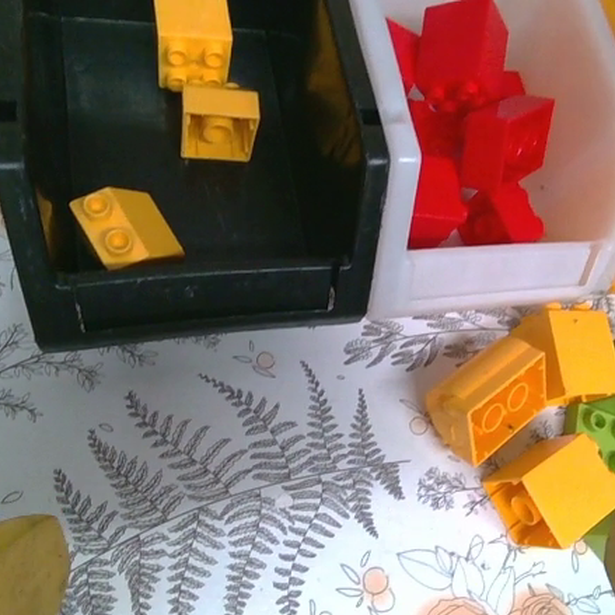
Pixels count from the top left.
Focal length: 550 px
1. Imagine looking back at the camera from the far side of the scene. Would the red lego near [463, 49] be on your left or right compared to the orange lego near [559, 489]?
right
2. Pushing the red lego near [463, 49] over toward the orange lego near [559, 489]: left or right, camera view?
right
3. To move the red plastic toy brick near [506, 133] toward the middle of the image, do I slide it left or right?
left
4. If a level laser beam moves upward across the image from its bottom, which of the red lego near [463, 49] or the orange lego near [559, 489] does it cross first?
the orange lego
